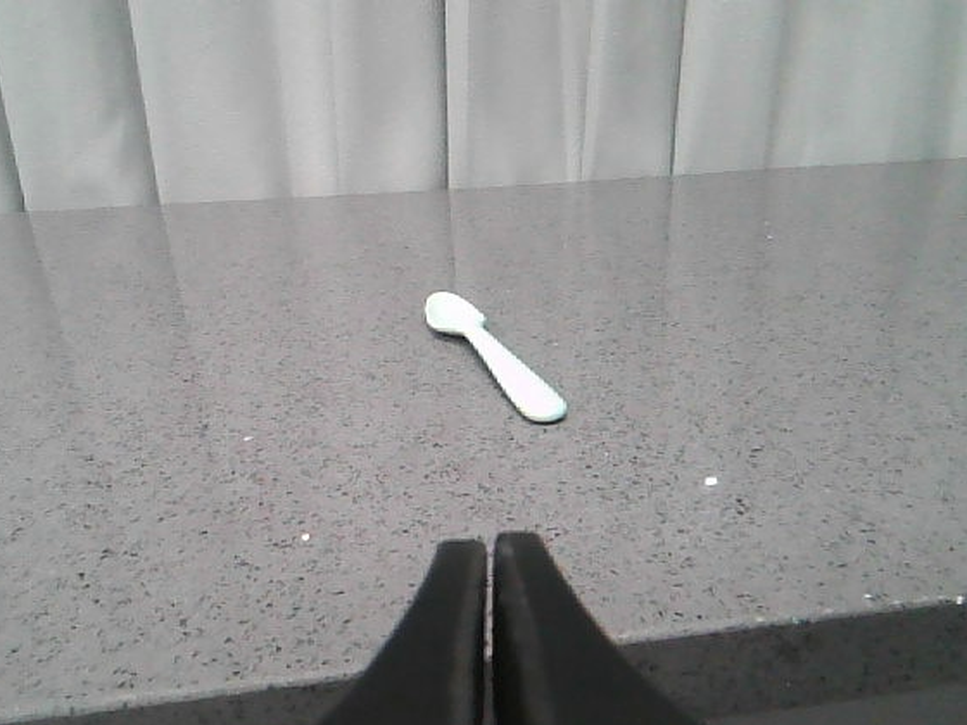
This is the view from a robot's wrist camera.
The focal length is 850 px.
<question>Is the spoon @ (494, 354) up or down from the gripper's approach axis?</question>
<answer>Down.</answer>
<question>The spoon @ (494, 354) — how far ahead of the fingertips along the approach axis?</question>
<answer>Roughly 12.3 inches.</answer>
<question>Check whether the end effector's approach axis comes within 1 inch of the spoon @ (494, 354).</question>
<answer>No.</answer>
